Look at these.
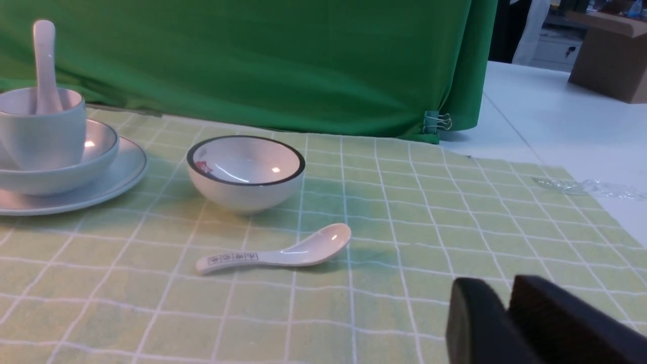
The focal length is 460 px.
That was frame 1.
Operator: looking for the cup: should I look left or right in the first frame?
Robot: Left.
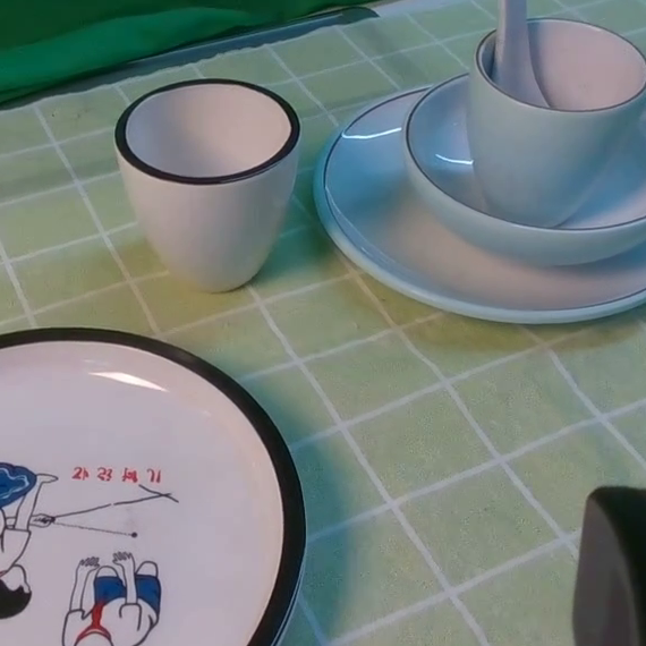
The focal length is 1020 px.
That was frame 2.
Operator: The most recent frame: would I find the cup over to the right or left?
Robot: Left.
